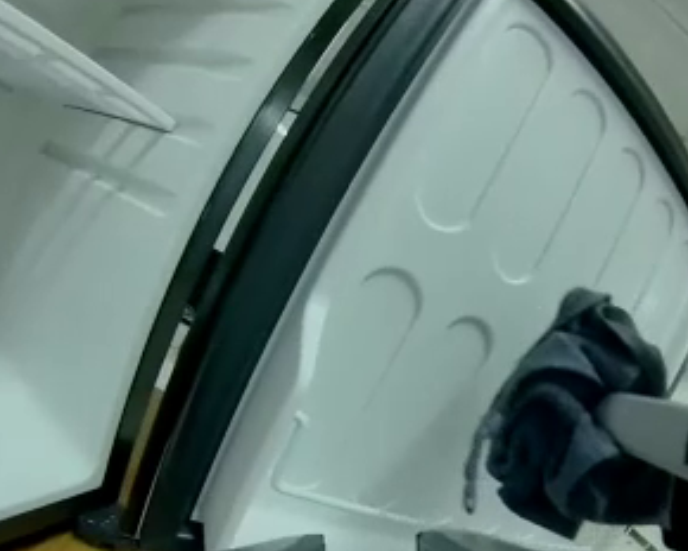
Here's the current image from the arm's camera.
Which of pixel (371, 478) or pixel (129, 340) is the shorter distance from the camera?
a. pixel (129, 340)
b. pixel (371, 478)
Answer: a
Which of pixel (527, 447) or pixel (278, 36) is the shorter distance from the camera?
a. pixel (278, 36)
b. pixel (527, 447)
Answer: b
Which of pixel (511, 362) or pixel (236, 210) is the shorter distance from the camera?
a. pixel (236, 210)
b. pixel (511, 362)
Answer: a
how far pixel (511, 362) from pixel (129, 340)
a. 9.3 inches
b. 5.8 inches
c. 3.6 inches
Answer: a
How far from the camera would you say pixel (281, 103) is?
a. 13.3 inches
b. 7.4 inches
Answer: b
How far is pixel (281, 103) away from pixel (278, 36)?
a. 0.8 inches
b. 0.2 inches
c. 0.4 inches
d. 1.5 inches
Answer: d
